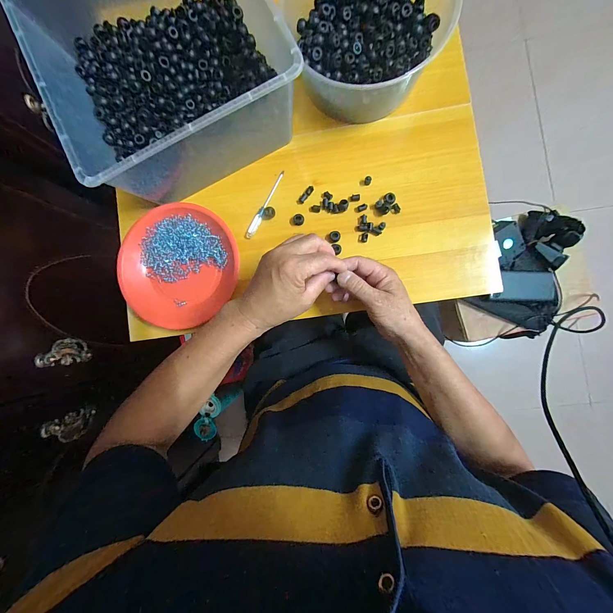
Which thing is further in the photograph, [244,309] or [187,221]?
[187,221]

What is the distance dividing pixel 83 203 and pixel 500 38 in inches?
57.20

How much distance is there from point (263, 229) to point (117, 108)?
281mm

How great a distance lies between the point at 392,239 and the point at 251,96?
0.266 meters

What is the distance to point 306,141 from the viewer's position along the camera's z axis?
46.1 centimetres

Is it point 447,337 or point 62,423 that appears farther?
point 447,337

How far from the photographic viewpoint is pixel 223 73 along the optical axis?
1.459 feet

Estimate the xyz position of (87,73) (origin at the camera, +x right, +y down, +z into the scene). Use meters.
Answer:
(-0.341, -0.363, 0.438)

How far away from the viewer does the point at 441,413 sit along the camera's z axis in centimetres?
36.8

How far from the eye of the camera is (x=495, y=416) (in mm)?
351

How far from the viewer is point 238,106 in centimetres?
32.3

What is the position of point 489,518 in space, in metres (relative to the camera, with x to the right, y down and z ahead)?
(0.137, 0.159, 0.211)

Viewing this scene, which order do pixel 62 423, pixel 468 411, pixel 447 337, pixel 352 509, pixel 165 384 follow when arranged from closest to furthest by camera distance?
pixel 352 509, pixel 165 384, pixel 468 411, pixel 62 423, pixel 447 337

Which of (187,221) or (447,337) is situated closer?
(187,221)

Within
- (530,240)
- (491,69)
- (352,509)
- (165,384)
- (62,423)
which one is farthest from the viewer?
(491,69)

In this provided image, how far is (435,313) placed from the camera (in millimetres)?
578

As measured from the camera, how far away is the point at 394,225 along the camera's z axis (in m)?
0.439

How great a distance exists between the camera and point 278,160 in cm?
46.5

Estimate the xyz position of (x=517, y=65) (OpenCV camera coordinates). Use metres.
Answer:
(0.737, -0.841, 0.982)

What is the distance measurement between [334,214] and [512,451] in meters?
0.398

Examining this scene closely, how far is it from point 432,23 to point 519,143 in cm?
90.9

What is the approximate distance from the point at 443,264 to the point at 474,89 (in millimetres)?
1164

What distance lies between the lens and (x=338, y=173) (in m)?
0.454
